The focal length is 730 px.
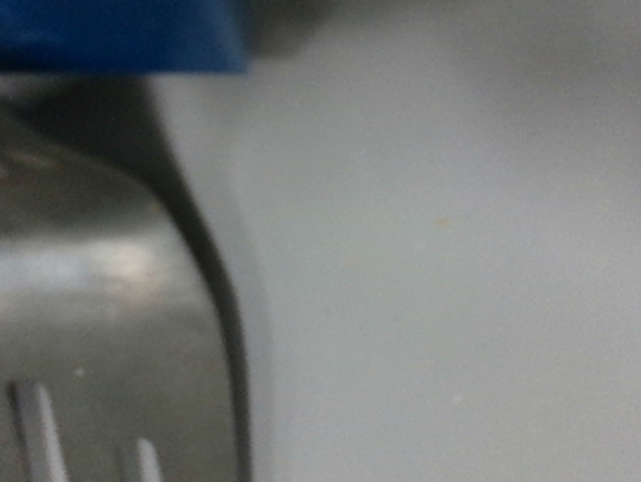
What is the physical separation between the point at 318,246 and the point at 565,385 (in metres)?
0.03

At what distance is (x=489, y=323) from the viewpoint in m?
0.08

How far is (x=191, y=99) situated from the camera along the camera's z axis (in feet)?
0.24

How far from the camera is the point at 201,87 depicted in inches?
2.83

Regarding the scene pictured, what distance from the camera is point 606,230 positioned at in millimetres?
78

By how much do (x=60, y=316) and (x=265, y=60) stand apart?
3.4cm

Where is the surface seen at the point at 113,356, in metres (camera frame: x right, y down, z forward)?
(-0.022, 0.012, 0.077)

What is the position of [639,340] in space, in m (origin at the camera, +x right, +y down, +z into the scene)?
(0.036, 0.011, 0.083)

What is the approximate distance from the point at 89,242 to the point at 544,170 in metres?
0.05

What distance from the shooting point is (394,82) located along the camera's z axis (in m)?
0.07

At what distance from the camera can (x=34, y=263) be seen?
0.07 m

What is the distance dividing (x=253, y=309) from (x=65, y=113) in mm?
28

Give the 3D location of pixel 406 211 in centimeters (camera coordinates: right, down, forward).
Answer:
(0.9, -0.3, 7.7)

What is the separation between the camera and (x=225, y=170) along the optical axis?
0.245 ft

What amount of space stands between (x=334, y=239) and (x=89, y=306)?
0.03 metres

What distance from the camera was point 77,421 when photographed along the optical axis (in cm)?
8.0

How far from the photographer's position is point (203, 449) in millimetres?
82

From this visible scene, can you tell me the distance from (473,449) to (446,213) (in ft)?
0.10
